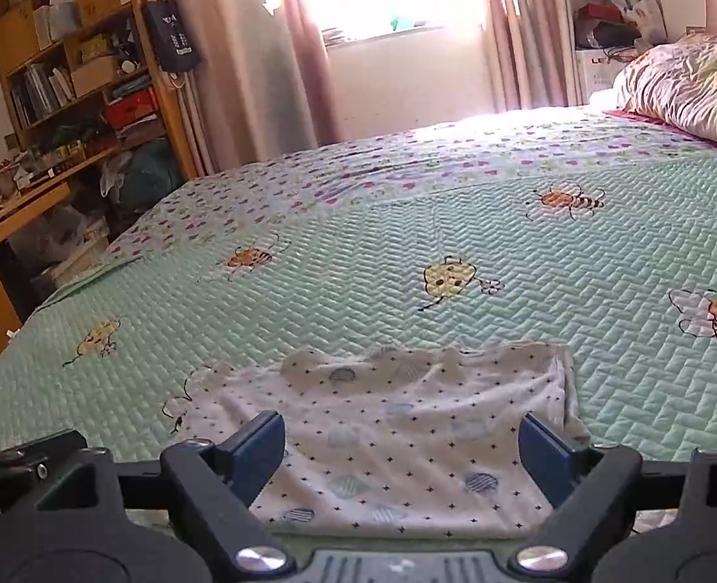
The distance between the camera and pixel x=356, y=474 comes out to 0.4m.
In this image, the depth of pixel x=291, y=209 is roughly 1.1m.
The distance from the camera to pixel x=635, y=24 is 1.8m.
From the lens, pixel x=52, y=138 is about 2.1m away.
